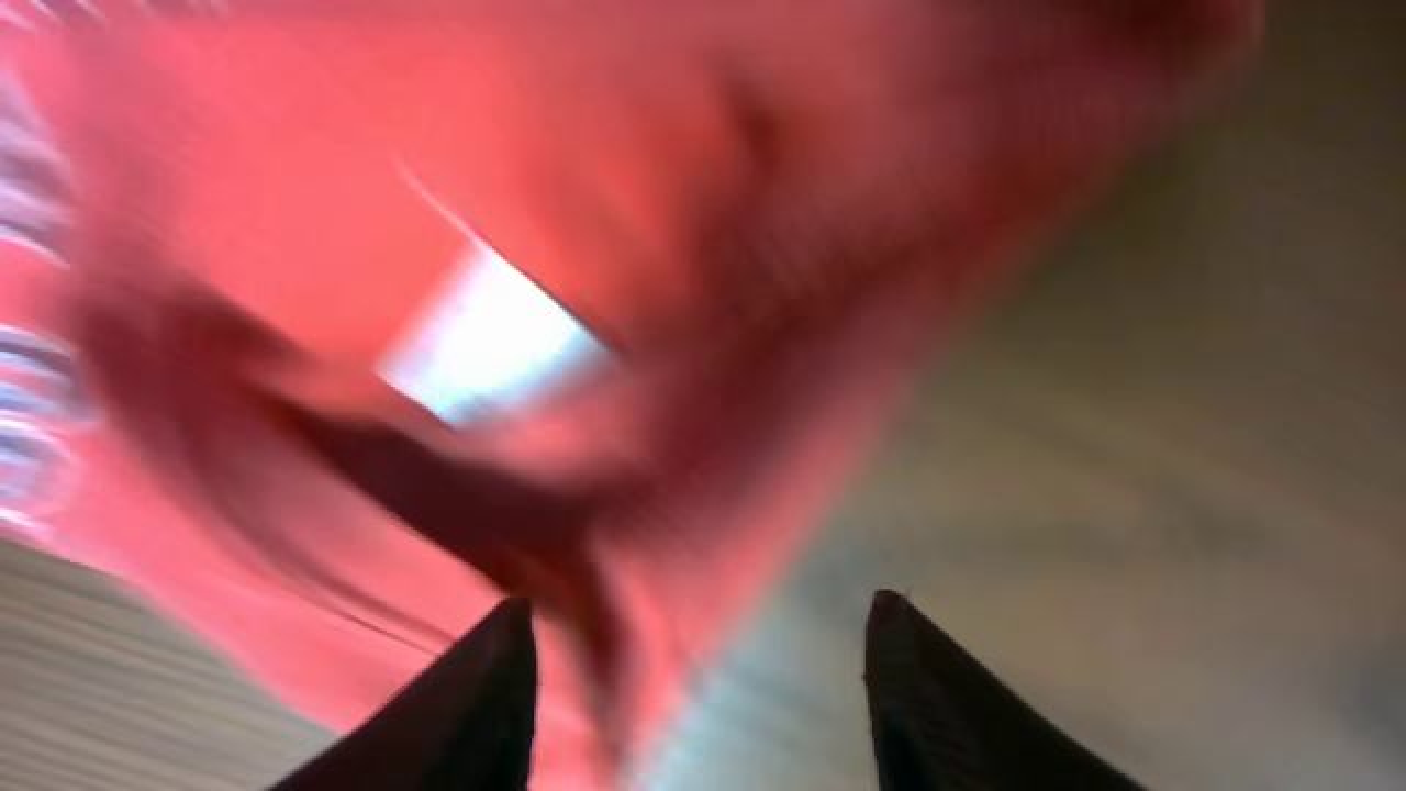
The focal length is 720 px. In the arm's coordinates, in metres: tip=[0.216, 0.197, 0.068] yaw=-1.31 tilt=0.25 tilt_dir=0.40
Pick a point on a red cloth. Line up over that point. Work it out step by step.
Red cloth: pixel (763, 172)
Where the gripper would land: (708, 480)
Error right in the picture ≈ 0.011 m
Error up in the picture ≈ 0.071 m
Picture right, in the arm's axes = (cos(yaw), sin(yaw)) = (cos(-1.31), sin(-1.31)) = (0.258, -0.966)
Picture up, in the arm's axes = (-sin(yaw), cos(yaw)) = (0.966, 0.258)
Move = error right × picture right + error up × picture up = 0.011 × (0.258, -0.966) + 0.071 × (0.966, 0.258) = (0.071, 0.008) m
New position = tip + move = (0.216, 0.197) + (0.071, 0.008) = (0.287, 0.205) m
Distance to move = √(0.071² + 0.008²) = 0.071 m
Lined up before the move (within 0.02 m)? 0.071 ≥ 0.02, so no
